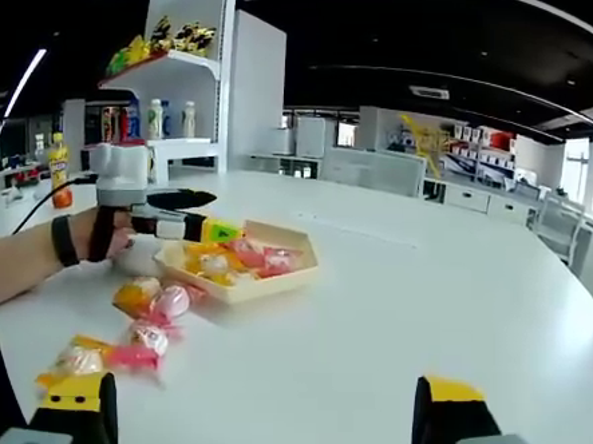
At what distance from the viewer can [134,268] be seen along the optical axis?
0.34 metres

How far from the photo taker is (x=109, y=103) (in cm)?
509.9

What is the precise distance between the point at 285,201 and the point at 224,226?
488 mm

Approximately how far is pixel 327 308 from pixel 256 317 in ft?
0.26

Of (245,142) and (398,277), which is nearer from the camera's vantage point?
(398,277)

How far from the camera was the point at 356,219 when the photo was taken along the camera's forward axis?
659mm

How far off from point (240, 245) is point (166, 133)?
44.69 inches

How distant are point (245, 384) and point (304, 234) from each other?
26.1 centimetres

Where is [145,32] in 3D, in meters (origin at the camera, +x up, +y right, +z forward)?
(1.217, -0.884, 1.272)

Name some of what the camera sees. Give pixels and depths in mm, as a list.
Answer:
- bowl [285,277]: 294 mm
- long white table [359,324]: 271 mm

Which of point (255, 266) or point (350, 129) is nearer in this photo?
point (255, 266)

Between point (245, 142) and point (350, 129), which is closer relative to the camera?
point (245, 142)

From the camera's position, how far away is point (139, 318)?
22.7 centimetres

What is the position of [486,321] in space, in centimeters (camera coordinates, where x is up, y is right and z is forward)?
(-11.6, 24.1, 27.6)

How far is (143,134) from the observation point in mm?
1137

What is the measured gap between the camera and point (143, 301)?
23.8 centimetres

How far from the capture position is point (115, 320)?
22.6 cm

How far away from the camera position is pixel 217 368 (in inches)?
7.66
